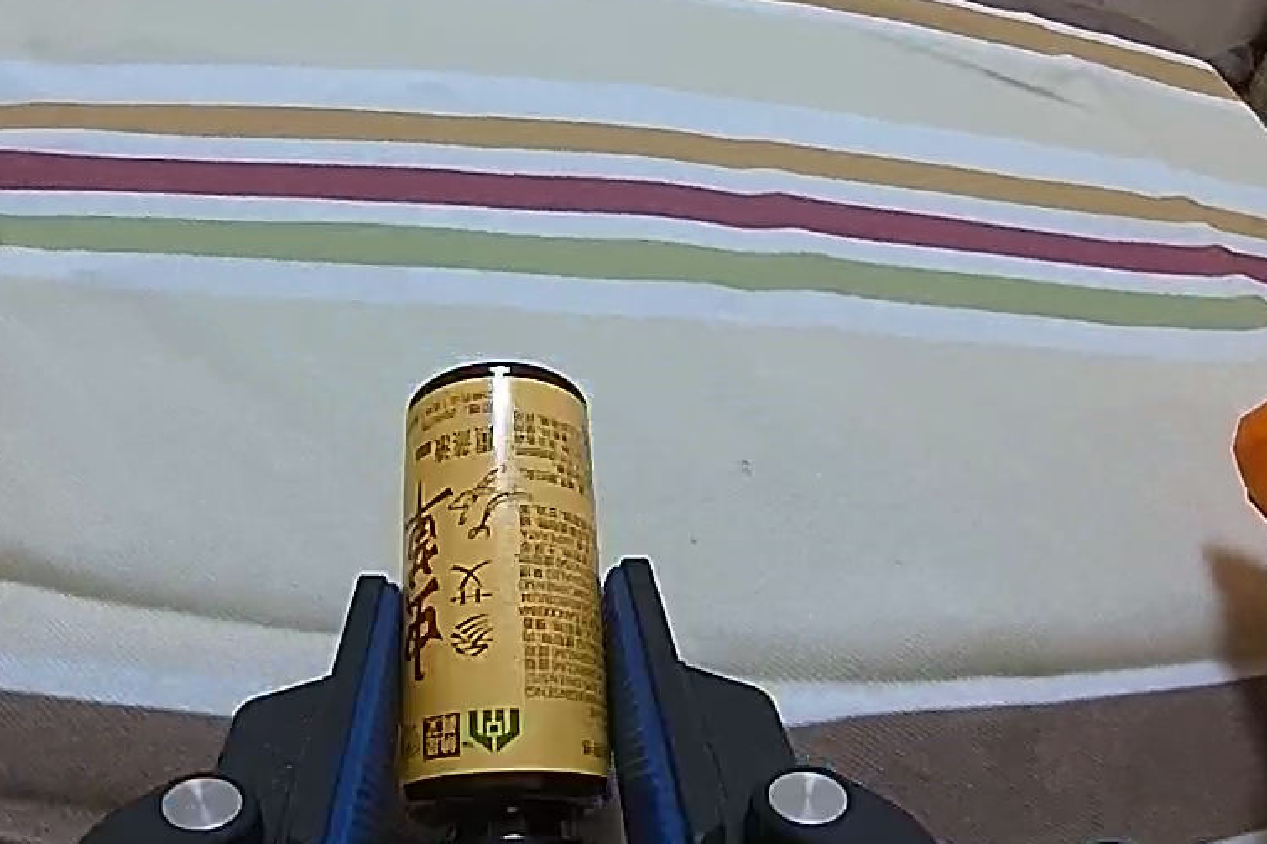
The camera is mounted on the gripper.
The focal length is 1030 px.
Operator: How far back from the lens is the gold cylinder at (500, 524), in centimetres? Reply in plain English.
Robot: 11.4 centimeters, roughly.
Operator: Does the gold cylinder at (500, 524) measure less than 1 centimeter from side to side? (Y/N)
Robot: N
